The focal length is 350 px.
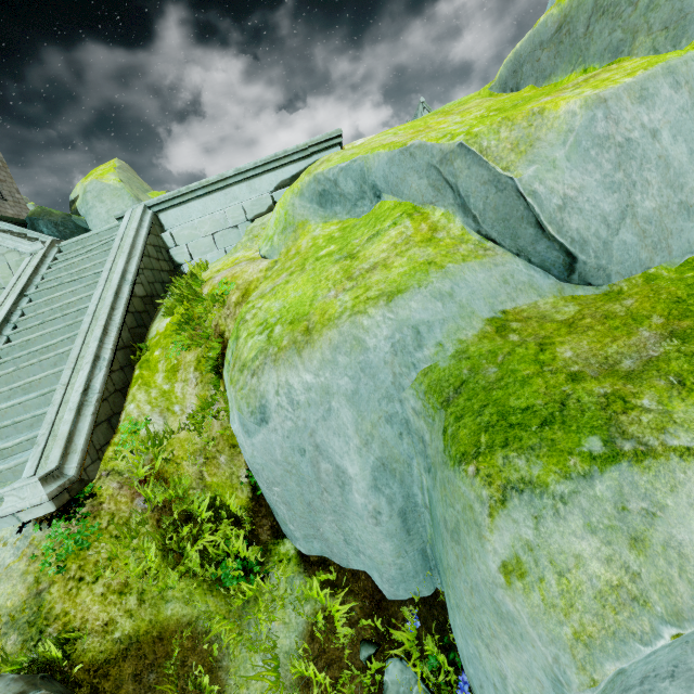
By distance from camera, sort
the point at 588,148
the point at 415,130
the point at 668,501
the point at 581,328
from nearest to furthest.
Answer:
the point at 668,501 → the point at 581,328 → the point at 588,148 → the point at 415,130

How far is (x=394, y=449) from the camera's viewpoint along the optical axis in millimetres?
3398

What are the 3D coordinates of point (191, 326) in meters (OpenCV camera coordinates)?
(-2.71, -0.35, 6.04)

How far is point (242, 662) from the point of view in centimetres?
350

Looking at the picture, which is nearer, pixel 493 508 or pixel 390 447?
pixel 493 508

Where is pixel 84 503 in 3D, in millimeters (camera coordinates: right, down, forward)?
(-3218, 1917, 4246)

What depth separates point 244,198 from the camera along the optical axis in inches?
353

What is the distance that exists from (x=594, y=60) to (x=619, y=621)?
237 inches

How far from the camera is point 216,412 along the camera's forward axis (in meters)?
5.14

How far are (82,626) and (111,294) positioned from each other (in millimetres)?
5105

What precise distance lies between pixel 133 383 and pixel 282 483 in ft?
11.8

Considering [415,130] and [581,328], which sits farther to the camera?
[415,130]

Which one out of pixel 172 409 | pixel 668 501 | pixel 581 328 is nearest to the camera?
pixel 668 501

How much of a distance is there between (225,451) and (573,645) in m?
4.37

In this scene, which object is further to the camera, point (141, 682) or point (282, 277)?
point (282, 277)

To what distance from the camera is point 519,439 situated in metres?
2.39

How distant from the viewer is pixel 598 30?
4.34m

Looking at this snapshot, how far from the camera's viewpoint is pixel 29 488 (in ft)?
13.1

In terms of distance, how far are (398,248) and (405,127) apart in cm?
405

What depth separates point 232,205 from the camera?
8938mm

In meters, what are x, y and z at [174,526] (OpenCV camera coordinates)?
(-2.13, 2.21, 4.27)

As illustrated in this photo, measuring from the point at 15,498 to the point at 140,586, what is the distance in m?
1.80

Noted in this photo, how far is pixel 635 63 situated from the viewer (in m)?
3.42
